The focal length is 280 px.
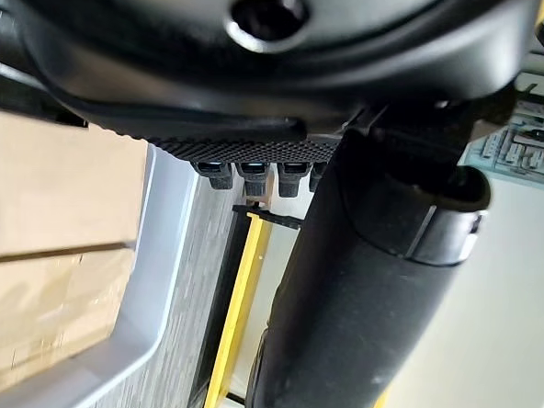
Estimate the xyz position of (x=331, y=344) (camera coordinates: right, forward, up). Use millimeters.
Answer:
(14, 67, -34)

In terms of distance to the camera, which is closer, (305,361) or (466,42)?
(466,42)

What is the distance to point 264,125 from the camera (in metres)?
0.061

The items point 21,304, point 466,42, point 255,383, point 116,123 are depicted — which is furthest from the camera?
point 21,304

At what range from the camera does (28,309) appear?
1.215 ft

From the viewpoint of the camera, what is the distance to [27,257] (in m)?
0.353

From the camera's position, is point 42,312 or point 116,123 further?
point 42,312

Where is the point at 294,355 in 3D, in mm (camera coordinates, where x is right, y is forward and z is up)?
(6, 72, -40)

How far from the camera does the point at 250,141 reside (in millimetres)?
76

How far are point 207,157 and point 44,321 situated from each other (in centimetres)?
45.0

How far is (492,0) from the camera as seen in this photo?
3.6cm

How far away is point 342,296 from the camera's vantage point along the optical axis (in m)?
0.061

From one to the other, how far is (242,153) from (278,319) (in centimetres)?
5.5

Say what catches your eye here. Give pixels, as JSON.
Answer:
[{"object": "cardboard", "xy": [48, 211]}]

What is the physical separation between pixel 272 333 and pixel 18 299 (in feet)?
1.416

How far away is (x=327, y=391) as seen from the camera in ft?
0.242

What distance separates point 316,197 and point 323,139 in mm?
23

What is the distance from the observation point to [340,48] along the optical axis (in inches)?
1.73
